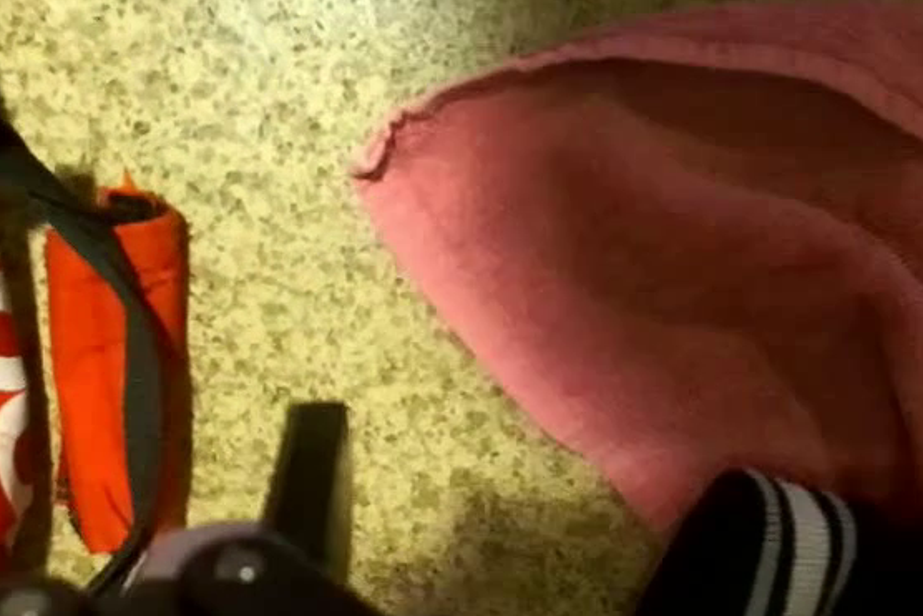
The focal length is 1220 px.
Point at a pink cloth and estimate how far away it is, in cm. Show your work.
Location: (786, 229)
Edge pixels: (786, 4), (857, 497)
Span in pixels = sqrt((857 - 786)^2 + (497 - 4)^2) = 498 px
Actual span ≈ 15.0 cm
Depth = focal length * actual span / span in pixels = 1220 * 15.0 / 498 = 36.7 cm
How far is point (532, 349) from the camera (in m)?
0.372
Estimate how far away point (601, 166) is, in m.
0.359
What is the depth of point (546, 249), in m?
0.367
